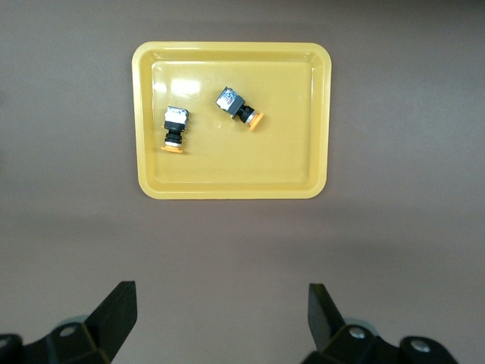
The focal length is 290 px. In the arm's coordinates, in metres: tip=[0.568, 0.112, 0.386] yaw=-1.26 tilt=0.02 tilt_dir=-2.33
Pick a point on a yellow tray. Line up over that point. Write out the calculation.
Yellow tray: pixel (276, 161)
Going straight down, the gripper lands at: (234, 187)
Offset right in the picture ≈ 0.080 m
Offset up in the picture ≈ 0.047 m
Picture right, in the arm's axes = (cos(yaw), sin(yaw)) = (cos(-1.26), sin(-1.26)) = (0.306, -0.952)
Picture up, in the arm's axes = (-sin(yaw), cos(yaw)) = (0.952, 0.306)
Move = offset right × picture right + offset up × picture up = 0.080 × (0.306, -0.952) + 0.047 × (0.952, 0.306) = (0.069, -0.062) m
Goal = tip + move = (0.568, 0.112) + (0.069, -0.062) = (0.637, 0.050) m
Distance to move = √(0.069² + (-0.062)²) = 0.093 m
Lined up before the move (within 0.02 m)? 0.093 ≥ 0.02, so no
